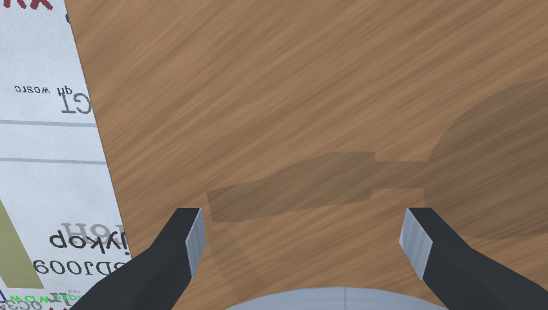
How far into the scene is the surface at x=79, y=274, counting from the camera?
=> 5.7 in
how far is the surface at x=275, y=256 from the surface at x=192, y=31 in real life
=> 4.2 in
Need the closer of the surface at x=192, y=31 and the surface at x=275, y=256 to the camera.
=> the surface at x=192, y=31
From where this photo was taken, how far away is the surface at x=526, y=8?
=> 3.5 in
